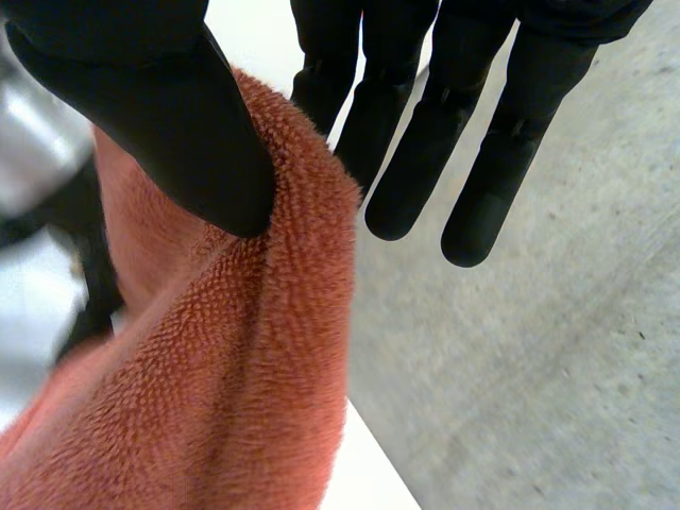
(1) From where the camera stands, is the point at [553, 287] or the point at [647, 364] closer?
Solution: point at [647, 364]
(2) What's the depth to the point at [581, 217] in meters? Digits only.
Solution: 0.674
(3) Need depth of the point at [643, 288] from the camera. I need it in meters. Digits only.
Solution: 0.599
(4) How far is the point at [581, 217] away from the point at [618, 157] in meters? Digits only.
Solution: 0.114
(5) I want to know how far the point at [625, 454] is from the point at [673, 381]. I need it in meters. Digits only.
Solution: 0.115
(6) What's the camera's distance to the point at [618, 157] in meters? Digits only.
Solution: 0.673
